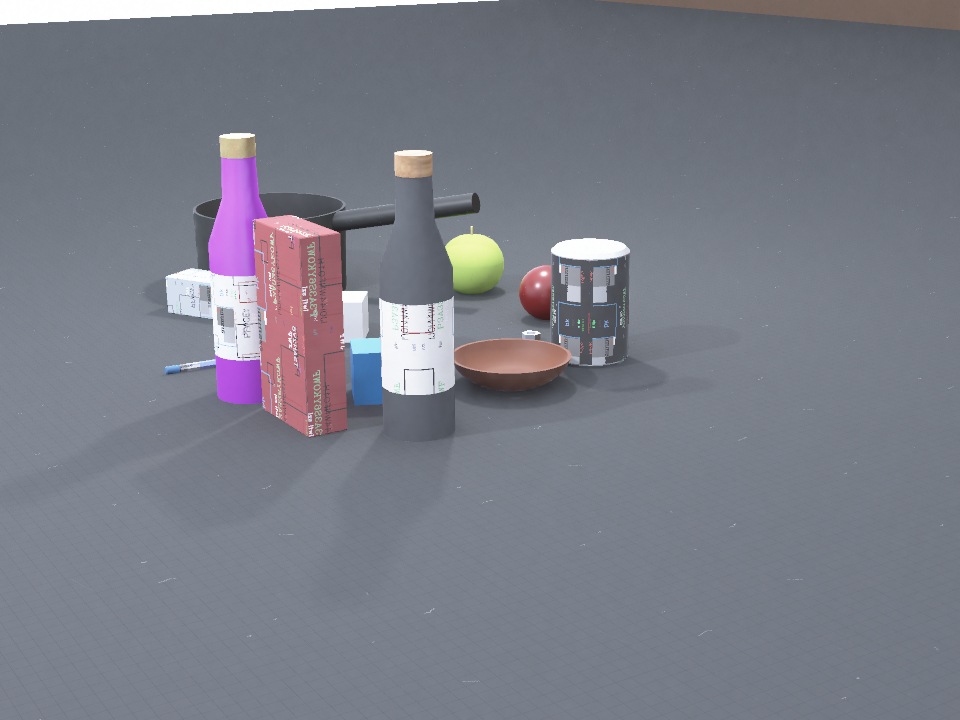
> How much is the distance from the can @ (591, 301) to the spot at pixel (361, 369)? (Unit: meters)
0.23 metres
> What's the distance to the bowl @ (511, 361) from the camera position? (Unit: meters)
1.41 metres
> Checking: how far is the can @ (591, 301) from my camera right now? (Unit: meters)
1.39 metres
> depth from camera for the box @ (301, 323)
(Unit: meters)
1.21 metres
